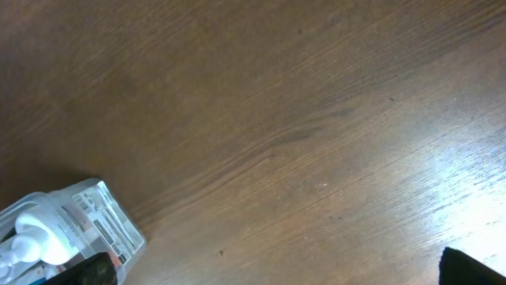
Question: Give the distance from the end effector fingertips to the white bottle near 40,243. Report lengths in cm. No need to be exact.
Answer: 28 cm.

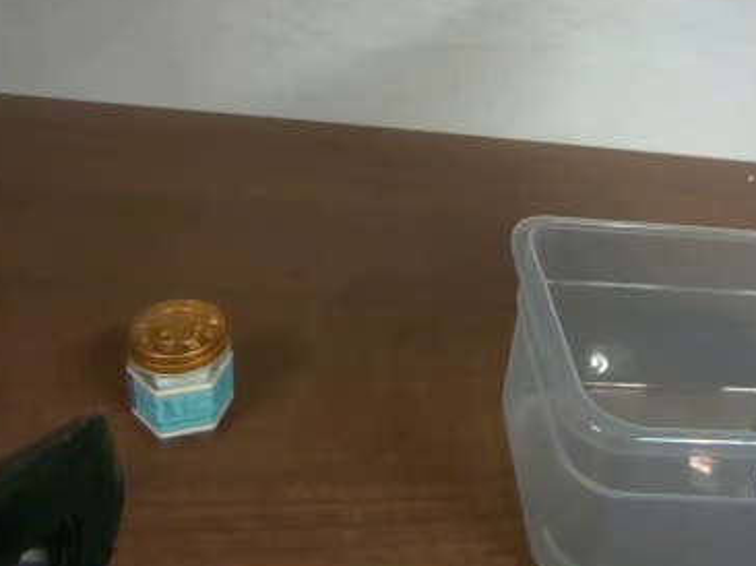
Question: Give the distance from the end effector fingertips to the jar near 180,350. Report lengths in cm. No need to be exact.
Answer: 21 cm.

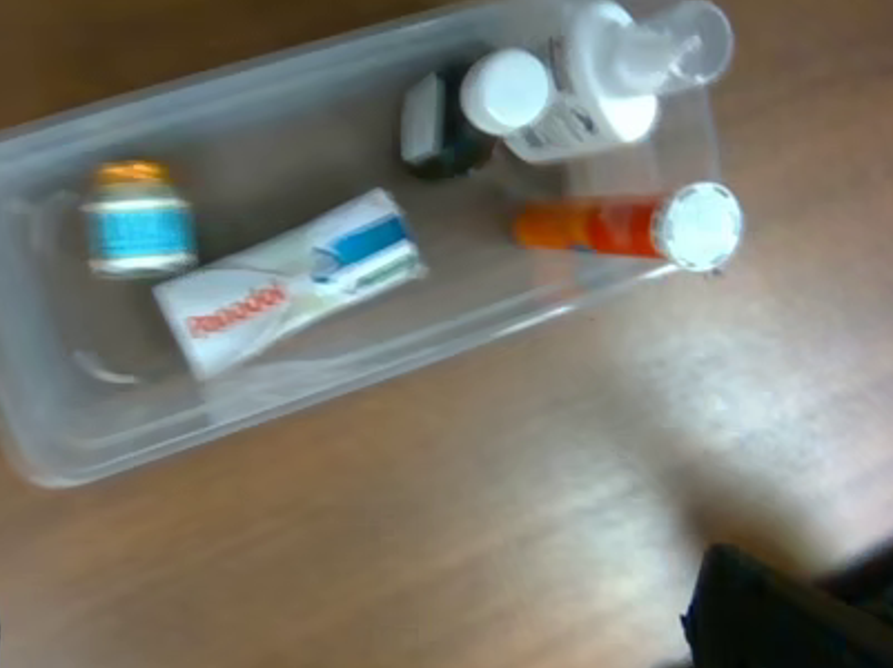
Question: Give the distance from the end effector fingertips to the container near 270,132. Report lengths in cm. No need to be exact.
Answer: 31 cm.

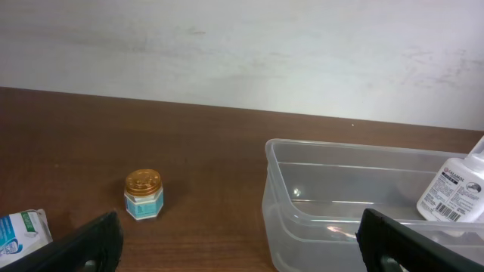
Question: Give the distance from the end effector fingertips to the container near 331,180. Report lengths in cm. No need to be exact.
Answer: 29 cm.

